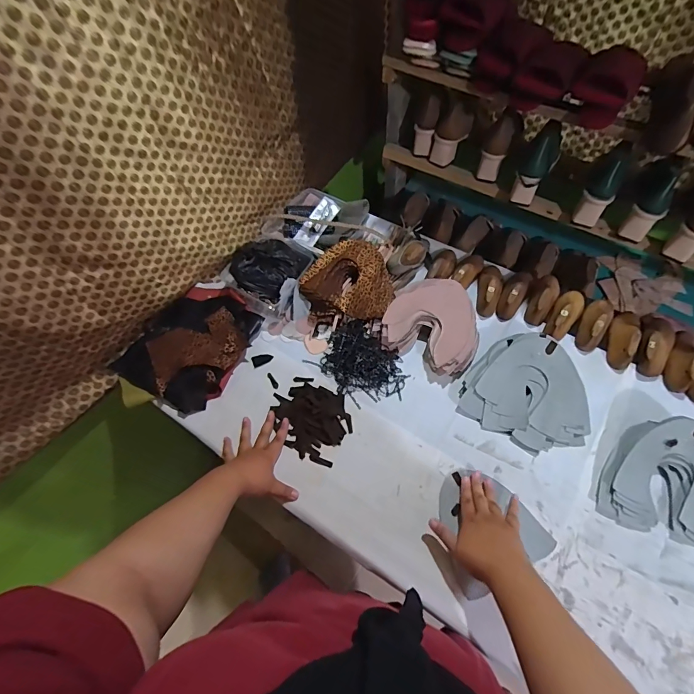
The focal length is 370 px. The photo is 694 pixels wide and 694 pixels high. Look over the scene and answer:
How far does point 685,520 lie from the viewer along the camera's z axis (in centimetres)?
58.5

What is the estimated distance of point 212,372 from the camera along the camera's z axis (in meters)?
0.723

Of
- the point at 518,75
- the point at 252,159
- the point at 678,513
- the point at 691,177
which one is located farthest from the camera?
the point at 691,177

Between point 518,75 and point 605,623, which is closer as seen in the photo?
point 605,623

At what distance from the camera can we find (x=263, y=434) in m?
0.682

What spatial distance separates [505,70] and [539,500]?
0.748m

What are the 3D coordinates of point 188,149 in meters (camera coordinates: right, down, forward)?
(-0.298, -0.372, 0.702)

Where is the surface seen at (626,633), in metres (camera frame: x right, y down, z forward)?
(0.392, 0.402, 0.523)

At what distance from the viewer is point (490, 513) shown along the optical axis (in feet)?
1.879

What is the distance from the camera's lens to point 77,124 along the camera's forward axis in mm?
542

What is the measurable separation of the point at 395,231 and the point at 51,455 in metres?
0.967

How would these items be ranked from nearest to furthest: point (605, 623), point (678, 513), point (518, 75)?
point (605, 623)
point (678, 513)
point (518, 75)

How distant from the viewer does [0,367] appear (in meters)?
0.631

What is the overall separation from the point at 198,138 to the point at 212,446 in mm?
578

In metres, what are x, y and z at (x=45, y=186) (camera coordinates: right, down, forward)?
(-0.438, -0.233, 0.542)

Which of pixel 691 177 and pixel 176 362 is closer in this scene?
pixel 176 362

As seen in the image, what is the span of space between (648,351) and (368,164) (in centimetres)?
107.7

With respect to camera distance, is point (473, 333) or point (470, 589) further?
point (473, 333)

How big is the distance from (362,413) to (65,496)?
2.587ft

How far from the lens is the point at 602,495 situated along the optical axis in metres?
0.613

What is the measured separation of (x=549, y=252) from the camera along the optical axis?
925 millimetres

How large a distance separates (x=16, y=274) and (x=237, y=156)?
18.20 inches

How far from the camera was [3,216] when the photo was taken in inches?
20.71
